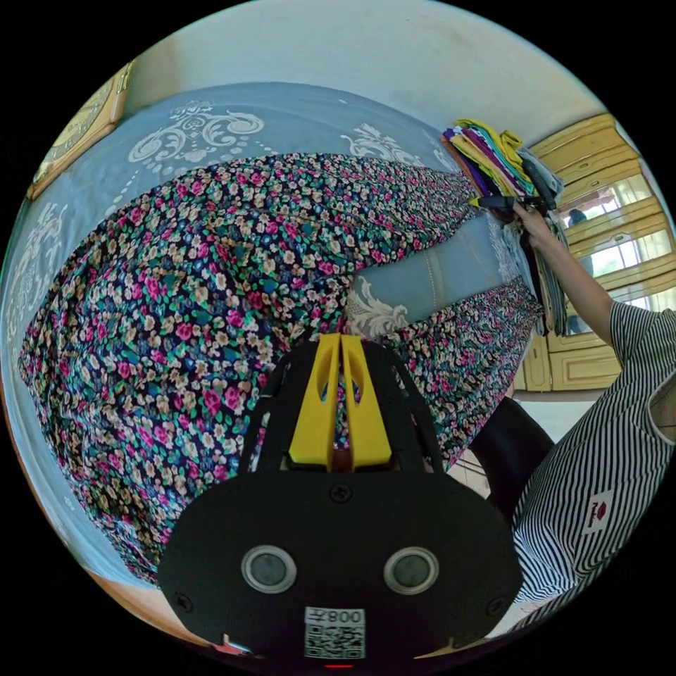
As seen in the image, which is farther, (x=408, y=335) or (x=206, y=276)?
(x=408, y=335)

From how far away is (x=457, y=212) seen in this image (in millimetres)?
338

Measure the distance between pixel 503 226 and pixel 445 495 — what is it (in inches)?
34.54

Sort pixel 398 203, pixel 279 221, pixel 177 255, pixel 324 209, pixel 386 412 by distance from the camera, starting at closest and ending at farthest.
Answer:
1. pixel 386 412
2. pixel 177 255
3. pixel 279 221
4. pixel 324 209
5. pixel 398 203

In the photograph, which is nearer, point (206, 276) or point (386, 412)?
point (386, 412)

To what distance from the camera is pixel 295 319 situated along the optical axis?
0.173 meters

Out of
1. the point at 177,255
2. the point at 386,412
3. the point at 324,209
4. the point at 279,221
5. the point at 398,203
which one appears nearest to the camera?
the point at 386,412

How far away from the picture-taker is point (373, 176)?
25.4 centimetres

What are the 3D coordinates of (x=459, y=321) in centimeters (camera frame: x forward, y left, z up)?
(27.6, -18.3, 3.4)

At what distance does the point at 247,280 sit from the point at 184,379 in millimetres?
99

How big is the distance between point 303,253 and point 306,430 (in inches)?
6.49

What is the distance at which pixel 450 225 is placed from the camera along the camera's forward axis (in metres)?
0.310

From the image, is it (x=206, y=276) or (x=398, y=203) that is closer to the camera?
(x=206, y=276)

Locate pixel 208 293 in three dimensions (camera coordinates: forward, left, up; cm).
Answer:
(14.0, 11.1, 4.1)

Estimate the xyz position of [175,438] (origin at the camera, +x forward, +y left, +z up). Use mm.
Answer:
(116, 137, -78)

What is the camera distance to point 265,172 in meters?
0.178

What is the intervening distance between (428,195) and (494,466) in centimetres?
57.8

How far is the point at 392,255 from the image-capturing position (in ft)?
0.764

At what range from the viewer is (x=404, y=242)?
0.779 ft

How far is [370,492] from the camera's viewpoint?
0.046 meters

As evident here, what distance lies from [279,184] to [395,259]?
0.575 feet

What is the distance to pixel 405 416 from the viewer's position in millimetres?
73

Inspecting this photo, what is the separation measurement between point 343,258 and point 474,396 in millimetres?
277
